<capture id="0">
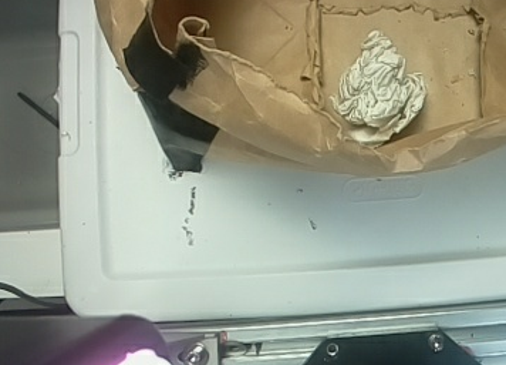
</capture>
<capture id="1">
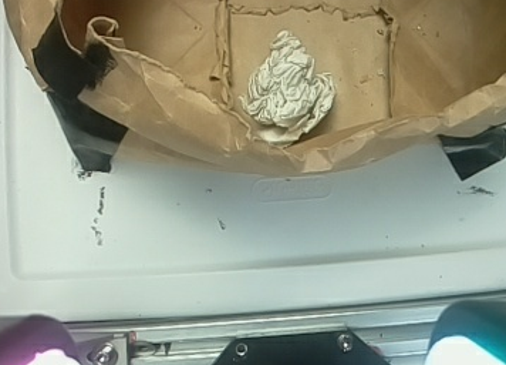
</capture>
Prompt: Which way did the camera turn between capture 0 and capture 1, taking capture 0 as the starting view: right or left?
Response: right

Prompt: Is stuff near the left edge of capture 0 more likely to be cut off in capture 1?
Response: yes

